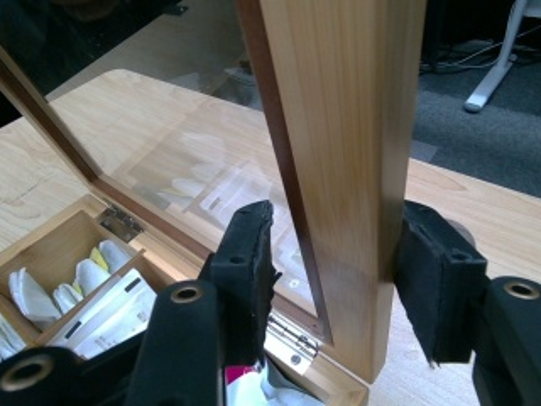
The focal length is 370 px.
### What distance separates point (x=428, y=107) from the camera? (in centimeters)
151.0cm.

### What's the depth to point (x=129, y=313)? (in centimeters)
It's about 21.9cm away.

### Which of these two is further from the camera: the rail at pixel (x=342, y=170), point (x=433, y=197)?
Looks like point (x=433, y=197).

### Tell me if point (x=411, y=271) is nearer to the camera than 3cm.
No.

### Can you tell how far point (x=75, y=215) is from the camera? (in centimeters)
It's about 26.2cm away.

